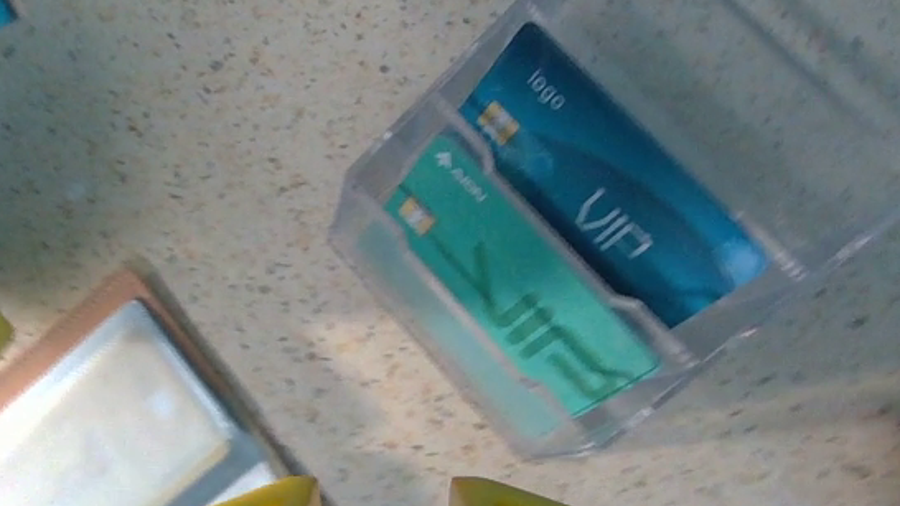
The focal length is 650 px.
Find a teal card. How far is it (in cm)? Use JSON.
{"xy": [564, 342], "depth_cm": 18.2}
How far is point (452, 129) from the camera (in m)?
0.175
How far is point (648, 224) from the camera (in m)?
0.170
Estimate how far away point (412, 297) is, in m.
0.215
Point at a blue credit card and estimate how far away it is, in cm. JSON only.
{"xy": [572, 152], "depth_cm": 17.5}
